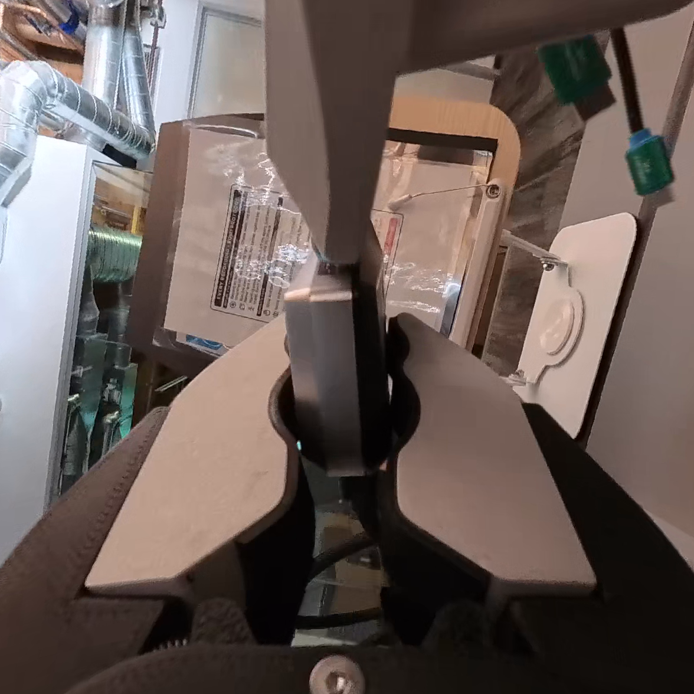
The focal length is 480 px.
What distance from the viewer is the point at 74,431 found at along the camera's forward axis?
3.603 meters

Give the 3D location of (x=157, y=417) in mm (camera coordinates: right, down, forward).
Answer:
(-36, 14, 91)

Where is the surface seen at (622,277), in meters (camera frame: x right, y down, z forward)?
(0.244, -0.061, 0.419)

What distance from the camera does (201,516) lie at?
7.2 centimetres

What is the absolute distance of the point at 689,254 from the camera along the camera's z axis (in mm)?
350

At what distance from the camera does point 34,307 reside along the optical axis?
2697 millimetres

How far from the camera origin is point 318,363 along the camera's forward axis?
0.089 metres

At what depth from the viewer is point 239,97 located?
12.720 ft

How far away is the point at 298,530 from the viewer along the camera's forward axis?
0.077 meters

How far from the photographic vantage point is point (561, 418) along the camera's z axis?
1.533ft

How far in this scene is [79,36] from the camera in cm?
330.9
